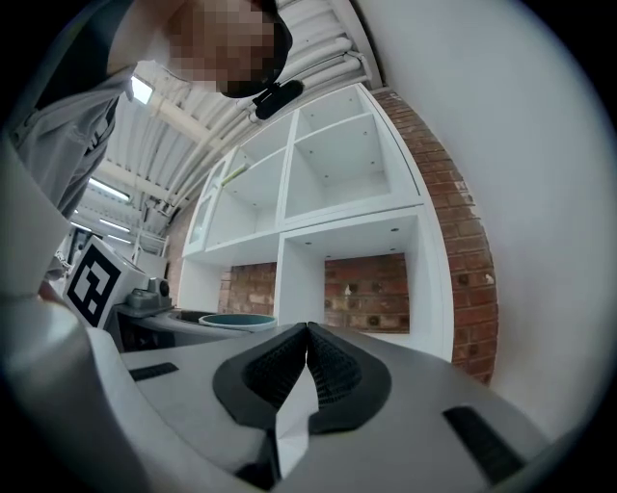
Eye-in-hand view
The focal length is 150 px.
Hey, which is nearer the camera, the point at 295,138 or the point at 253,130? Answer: The point at 295,138
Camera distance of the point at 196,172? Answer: Approx. 148.4 centimetres
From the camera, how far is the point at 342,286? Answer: Approx. 51.2 centimetres
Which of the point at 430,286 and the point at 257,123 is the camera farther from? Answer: The point at 257,123
